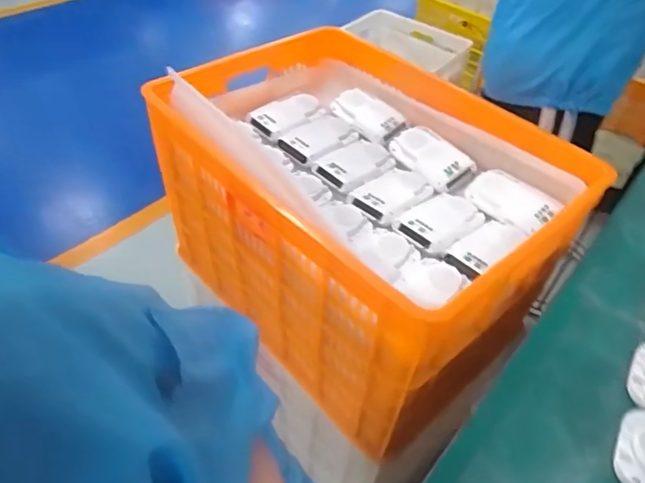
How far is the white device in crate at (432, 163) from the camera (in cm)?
98.3
